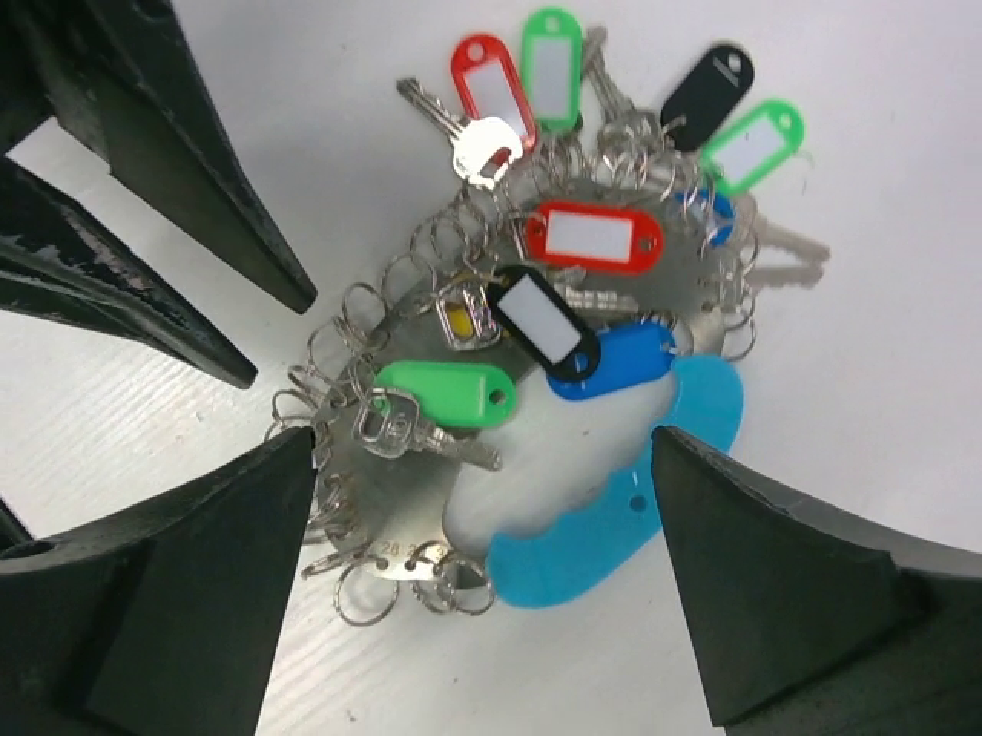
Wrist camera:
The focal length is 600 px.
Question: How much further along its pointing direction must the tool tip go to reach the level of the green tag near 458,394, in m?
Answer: 0.043 m

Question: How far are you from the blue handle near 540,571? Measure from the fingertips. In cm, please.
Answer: 8.3 cm

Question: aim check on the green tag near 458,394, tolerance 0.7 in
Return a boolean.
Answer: false

